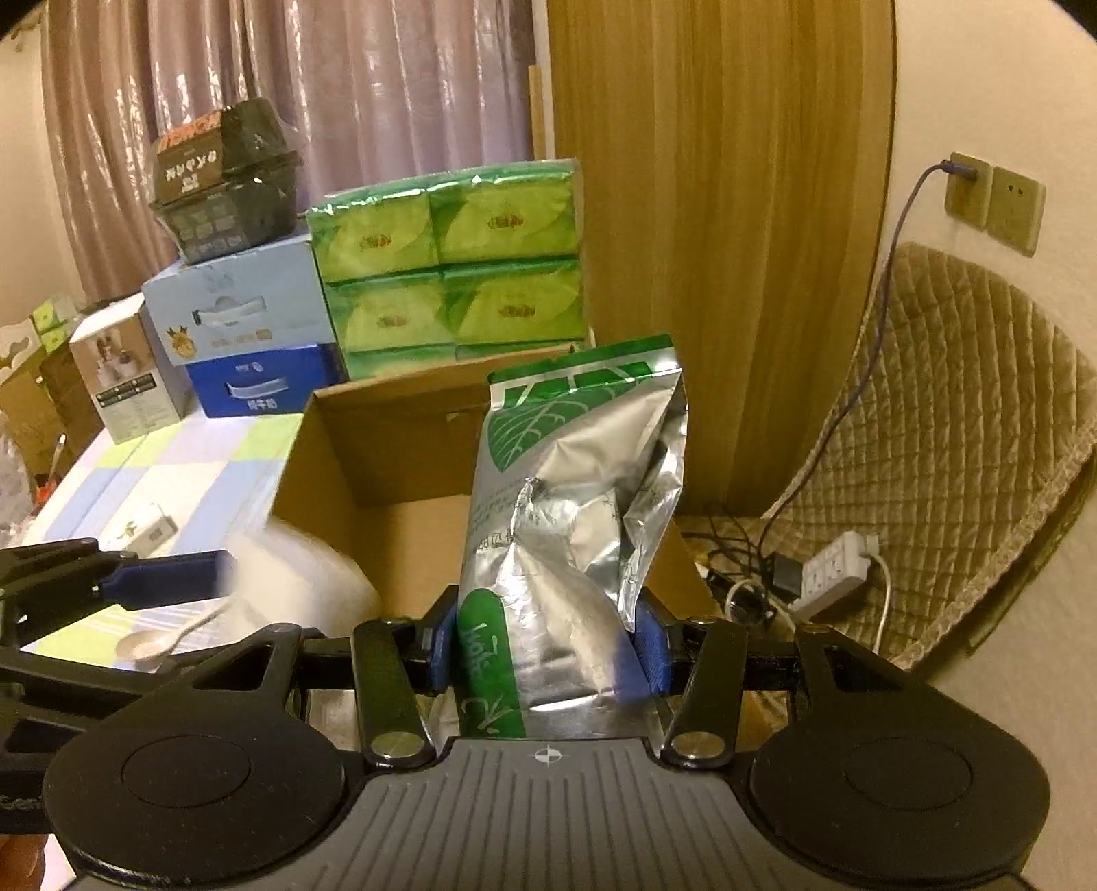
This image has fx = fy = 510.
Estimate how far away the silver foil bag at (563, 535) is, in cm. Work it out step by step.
Physical size ≈ 4.7 cm
Edges: (468, 526), (657, 544)
Apparent size = √((657 - 468)² + (544 - 526)²) = 190 px
Depth = focal length × physical size / apparent size = 510 × 4.7 / 190 = 12.6 cm
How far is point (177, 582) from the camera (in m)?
0.15
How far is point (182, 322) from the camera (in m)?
0.49
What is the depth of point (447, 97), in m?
1.10
